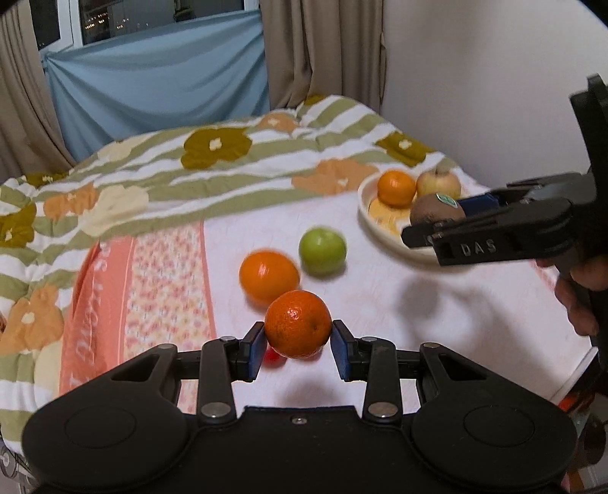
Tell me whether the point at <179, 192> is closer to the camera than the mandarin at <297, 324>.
no
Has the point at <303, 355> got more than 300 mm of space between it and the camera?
no
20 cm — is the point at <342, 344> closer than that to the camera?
yes
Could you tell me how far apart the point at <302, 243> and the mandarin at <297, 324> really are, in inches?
Around 7.1 in.
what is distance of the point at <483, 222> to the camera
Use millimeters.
Close to 130 mm.
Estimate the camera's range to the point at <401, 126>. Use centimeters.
131.8 cm or so.
